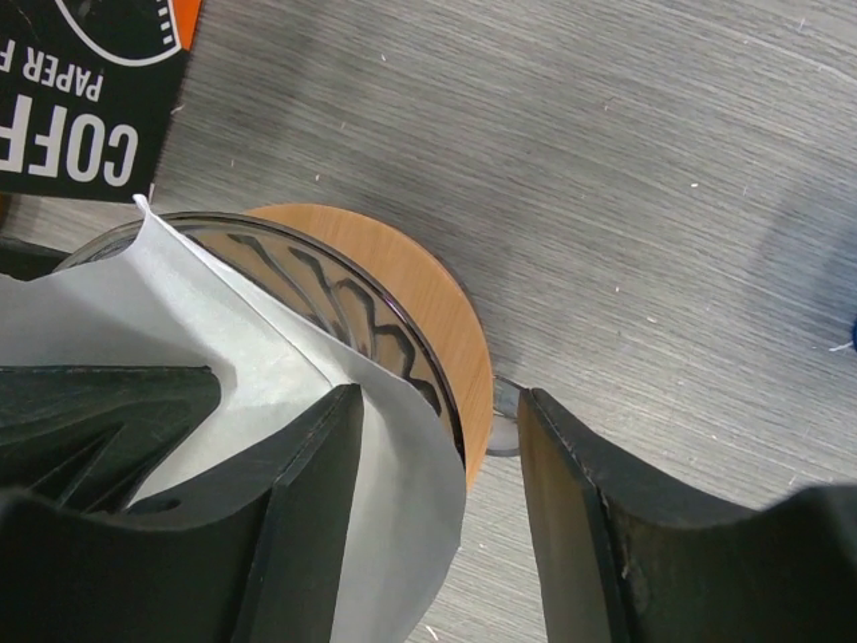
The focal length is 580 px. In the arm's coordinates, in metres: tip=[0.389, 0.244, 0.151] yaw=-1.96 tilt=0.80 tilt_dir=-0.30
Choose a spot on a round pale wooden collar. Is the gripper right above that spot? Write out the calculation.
Round pale wooden collar: at (370, 241)
Spot straight below the gripper: (436, 398)
Offset right in the picture ≈ -0.022 m
Offset up in the picture ≈ 0.042 m
Picture right, in the arm's axes = (cos(yaw), sin(yaw)) = (cos(-1.96), sin(-1.96)) = (-0.379, -0.925)
Picture up, in the arm's axes = (-sin(yaw), cos(yaw)) = (0.925, -0.379)
Move = offset right × picture right + offset up × picture up = -0.022 × (-0.379, -0.925) + 0.042 × (0.925, -0.379) = (0.047, 0.004) m
Target = tip + move = (0.389, 0.244) + (0.047, 0.004) = (0.436, 0.248) m
Length of the move = √(0.047² + 0.004²) = 0.047 m
Lined up (within 0.02 m)? 0.047 ≥ 0.02, so no
